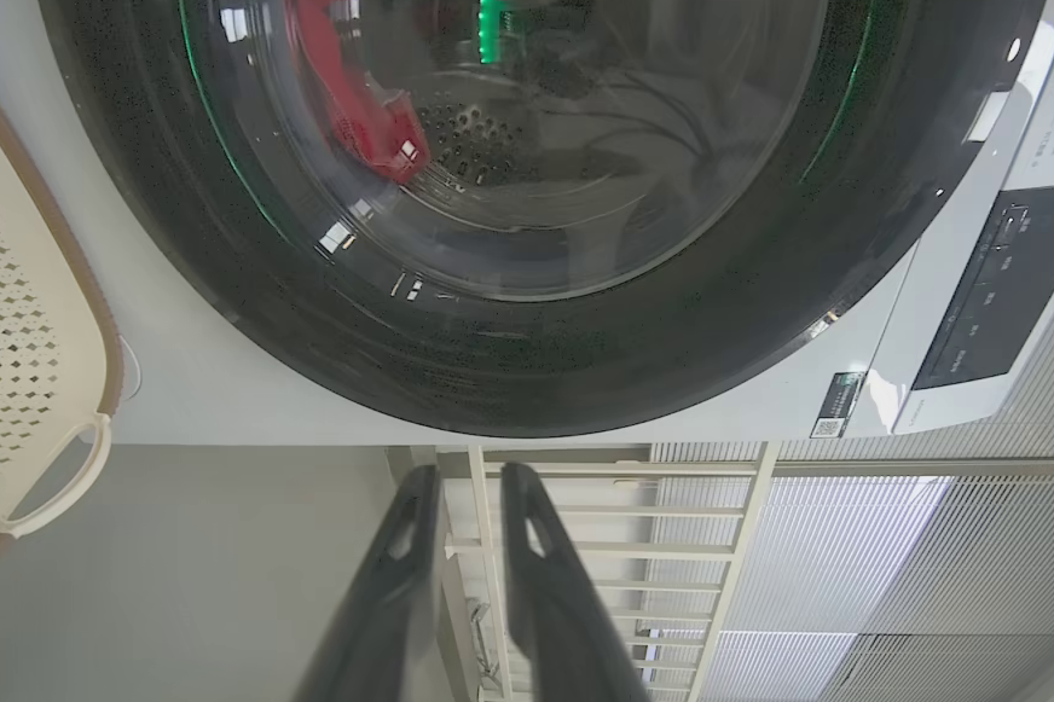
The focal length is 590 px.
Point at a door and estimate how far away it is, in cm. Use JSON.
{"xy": [277, 289], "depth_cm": 38.3}
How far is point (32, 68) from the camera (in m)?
0.342
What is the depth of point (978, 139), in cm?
28.0
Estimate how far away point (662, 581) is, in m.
2.152
